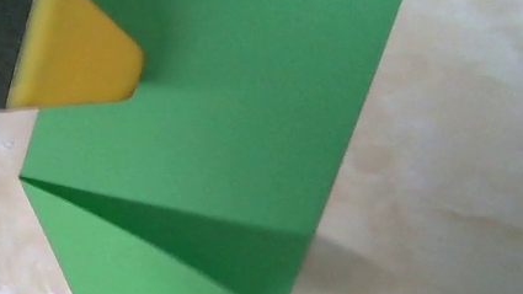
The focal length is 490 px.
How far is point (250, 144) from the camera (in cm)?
15.5
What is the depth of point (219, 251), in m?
0.158
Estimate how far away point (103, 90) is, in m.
0.131
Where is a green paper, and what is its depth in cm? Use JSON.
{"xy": [179, 196], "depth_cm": 15.7}
